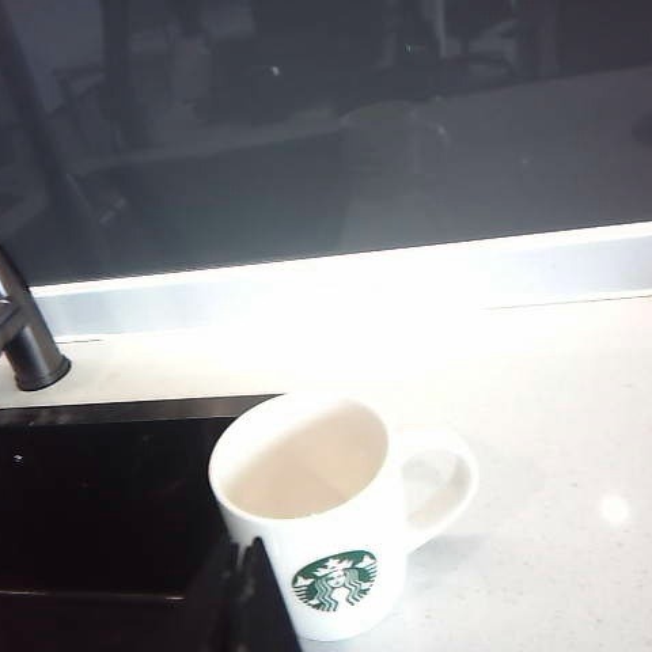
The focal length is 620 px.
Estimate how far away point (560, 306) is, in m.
0.494
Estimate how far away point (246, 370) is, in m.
0.507
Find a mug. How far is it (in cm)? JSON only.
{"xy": [315, 522], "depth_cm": 24.9}
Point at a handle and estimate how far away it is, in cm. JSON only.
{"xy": [442, 489], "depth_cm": 34.4}
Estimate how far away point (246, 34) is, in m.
0.439
